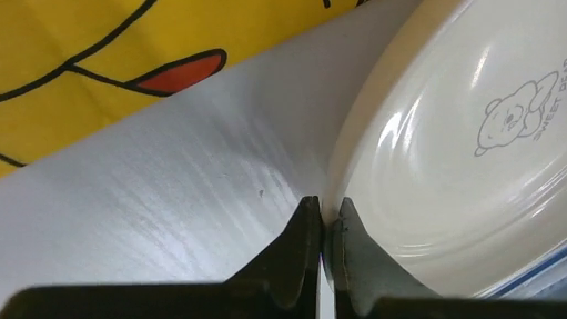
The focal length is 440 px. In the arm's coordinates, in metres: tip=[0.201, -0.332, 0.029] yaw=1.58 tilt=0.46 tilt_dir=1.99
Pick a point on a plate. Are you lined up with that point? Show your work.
Plate: at (514, 107)
Spot straight below the gripper: (309, 179)
Offset right in the picture ≈ 0.084 m
Offset up in the picture ≈ 0.013 m
Picture right, in the arm's axes = (cos(yaw), sin(yaw)) = (cos(1.58), sin(1.58)) = (-0.009, 1.000)
Picture up, in the arm's axes = (-sin(yaw), cos(yaw)) = (-1.000, -0.009)
Move = offset right × picture right + offset up × picture up = 0.084 × (-0.009, 1.000) + 0.013 × (-1.000, -0.009) = (-0.014, 0.084) m
New position = tip + move = (0.201, -0.332) + (-0.014, 0.084) = (0.187, -0.248) m
Length of the move = √((-0.014)² + 0.084²) = 0.085 m
Lined up (within 0.02 m)? 0.085 ≥ 0.02, so no
